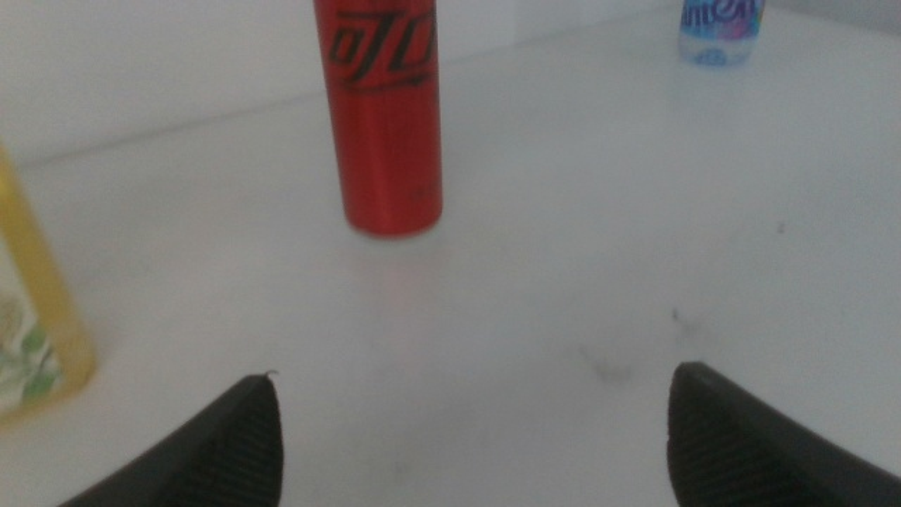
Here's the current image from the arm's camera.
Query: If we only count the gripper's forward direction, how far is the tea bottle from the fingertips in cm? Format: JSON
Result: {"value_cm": 12.0}
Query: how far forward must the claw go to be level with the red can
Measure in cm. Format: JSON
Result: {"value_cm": 20.2}
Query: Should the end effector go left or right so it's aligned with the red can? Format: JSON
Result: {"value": "left"}
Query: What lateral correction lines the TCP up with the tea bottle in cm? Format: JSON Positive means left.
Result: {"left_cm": 16.7}
